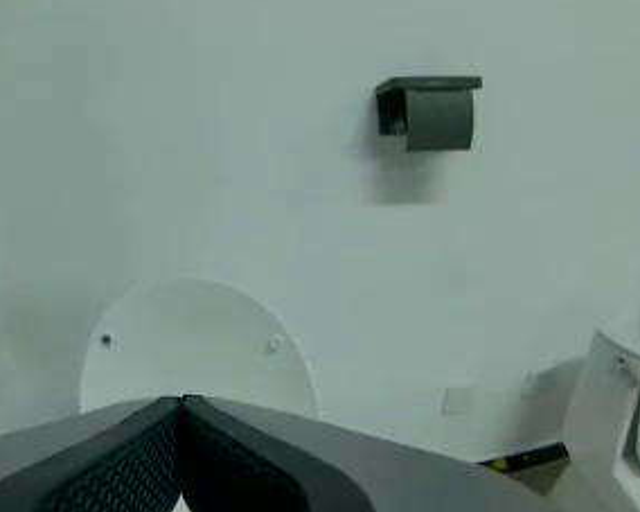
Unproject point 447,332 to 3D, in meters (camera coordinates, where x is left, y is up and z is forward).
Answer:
(-0.298, -0.175, 0.821)

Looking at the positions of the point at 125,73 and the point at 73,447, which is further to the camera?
the point at 125,73

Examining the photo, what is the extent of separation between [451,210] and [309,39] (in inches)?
17.57

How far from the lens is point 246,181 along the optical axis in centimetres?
66.8

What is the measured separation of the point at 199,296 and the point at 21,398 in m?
0.898

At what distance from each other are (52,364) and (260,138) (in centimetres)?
83.0

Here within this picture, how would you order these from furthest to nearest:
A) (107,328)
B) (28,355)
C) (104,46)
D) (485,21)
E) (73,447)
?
(28,355) > (485,21) > (104,46) > (107,328) > (73,447)

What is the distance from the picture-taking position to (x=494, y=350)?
85.5cm

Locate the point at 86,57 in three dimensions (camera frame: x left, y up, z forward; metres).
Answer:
(0.471, 0.435, 0.538)

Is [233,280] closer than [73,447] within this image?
No

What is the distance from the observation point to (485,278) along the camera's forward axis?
2.607ft

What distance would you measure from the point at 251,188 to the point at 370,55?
0.356 metres

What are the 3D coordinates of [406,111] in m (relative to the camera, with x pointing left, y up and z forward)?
(-0.158, 0.241, 0.582)

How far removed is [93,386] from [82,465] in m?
0.491

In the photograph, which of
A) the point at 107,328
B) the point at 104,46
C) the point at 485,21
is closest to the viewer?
the point at 107,328

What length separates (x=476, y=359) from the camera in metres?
0.855

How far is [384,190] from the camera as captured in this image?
71.0cm

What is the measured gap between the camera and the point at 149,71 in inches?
22.54

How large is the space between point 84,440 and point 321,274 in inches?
26.74

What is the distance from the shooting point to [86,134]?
0.587m

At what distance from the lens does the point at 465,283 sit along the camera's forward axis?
0.791 m

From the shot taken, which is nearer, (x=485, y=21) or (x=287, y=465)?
(x=287, y=465)

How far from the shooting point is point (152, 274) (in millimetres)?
702
